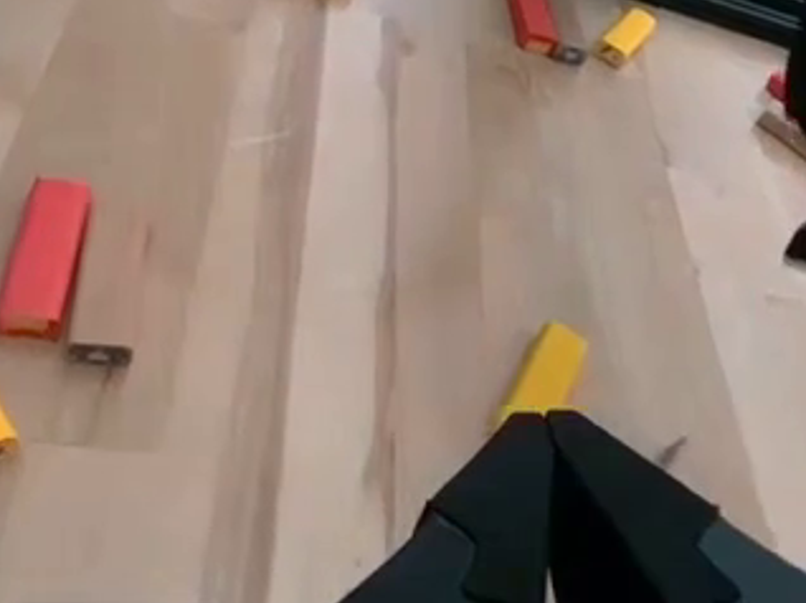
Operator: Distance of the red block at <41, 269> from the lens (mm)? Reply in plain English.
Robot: Estimated at 329 millimeters.
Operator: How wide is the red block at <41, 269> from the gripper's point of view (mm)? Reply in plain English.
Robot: Roughly 25 millimeters.
